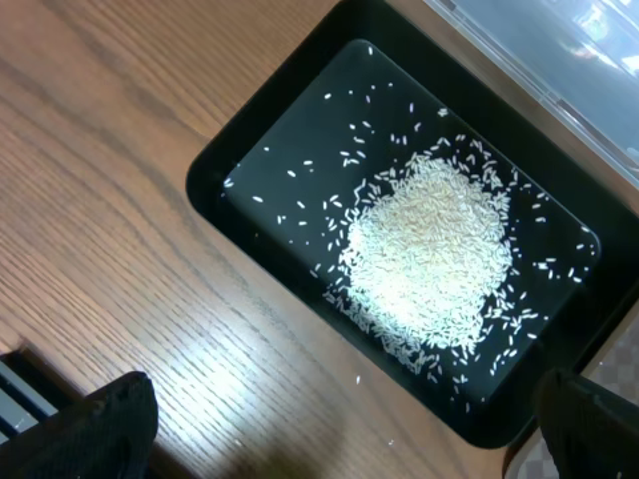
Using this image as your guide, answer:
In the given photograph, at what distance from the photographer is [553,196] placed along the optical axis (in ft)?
1.020

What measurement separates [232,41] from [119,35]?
0.084 m

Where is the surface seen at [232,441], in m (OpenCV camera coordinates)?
(-0.060, 0.141, 0.305)

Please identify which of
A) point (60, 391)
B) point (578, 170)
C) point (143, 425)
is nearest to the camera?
point (143, 425)

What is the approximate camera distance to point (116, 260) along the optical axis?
315 mm

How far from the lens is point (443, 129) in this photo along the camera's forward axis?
317 millimetres

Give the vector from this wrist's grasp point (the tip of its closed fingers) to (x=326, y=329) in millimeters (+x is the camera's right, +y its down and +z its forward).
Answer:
(1, 30, 214)

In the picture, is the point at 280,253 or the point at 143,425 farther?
the point at 280,253

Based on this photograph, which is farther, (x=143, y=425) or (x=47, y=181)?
(x=47, y=181)

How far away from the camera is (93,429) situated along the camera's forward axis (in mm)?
75

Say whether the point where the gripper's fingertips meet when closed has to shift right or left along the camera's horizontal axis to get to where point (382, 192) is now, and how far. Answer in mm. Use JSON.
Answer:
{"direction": "right", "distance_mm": 42}

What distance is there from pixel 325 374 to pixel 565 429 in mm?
236

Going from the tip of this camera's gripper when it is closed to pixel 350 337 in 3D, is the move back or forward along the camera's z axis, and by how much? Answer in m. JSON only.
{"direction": "forward", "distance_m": 0.211}

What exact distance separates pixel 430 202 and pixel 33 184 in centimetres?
28.6

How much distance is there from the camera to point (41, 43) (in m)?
0.328

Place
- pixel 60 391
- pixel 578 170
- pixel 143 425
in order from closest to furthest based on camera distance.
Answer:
pixel 143 425 < pixel 578 170 < pixel 60 391

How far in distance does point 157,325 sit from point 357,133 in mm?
198

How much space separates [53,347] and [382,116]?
0.287 meters

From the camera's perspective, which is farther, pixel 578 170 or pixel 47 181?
pixel 47 181

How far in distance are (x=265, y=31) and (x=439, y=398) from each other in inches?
11.74

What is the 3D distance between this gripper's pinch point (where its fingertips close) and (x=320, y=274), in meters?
0.215

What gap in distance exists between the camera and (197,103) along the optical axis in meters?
0.322

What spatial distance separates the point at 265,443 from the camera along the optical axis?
30.4cm

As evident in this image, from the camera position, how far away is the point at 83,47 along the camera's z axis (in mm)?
327

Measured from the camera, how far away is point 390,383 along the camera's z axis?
0.306 metres

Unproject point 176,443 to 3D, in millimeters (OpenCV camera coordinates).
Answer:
(-99, 143, 305)

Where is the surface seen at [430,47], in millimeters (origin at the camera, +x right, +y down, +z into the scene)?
(75, -129, 286)
